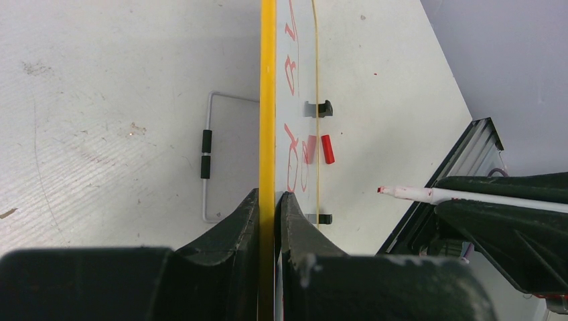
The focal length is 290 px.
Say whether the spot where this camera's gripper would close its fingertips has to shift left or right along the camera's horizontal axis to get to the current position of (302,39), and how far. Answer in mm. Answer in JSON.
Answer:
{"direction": "right", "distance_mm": 20}

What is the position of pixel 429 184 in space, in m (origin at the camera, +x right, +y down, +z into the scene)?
(0.280, 0.040, 0.551)

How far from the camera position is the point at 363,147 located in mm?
464

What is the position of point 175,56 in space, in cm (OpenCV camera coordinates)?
(-12.0, -12.0, 32.1)

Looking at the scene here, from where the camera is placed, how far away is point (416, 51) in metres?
0.556

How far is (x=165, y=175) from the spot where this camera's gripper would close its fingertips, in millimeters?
199

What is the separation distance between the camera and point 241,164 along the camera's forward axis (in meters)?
0.354

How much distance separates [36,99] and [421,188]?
324 millimetres

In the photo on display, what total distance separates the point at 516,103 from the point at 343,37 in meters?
0.439

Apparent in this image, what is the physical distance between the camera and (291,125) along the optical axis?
16.8cm

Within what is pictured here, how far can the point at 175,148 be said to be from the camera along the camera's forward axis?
1.037ft

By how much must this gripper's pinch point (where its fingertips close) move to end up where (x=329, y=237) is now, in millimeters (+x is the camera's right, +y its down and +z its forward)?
(73, 89, 269)

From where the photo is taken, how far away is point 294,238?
85 millimetres

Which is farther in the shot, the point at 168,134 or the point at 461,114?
the point at 461,114

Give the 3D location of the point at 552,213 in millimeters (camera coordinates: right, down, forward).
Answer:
(136, 25, 144)

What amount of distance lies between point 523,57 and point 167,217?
694 millimetres

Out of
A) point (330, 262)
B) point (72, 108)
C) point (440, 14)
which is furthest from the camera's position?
point (440, 14)

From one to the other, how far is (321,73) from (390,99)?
0.156 m

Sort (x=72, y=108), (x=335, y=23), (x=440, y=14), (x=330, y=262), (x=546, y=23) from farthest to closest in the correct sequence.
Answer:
(x=440, y=14)
(x=546, y=23)
(x=335, y=23)
(x=72, y=108)
(x=330, y=262)

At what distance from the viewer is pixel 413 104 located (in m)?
0.539

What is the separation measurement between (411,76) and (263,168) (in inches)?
20.51

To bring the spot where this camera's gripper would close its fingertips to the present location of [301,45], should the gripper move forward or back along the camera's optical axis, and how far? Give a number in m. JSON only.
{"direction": "forward", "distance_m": 0.066}

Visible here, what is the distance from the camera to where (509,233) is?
0.153m

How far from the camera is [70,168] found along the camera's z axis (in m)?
0.267

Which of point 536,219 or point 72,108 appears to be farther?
point 72,108

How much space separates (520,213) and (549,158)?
680mm

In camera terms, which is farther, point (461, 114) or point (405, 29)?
point (461, 114)
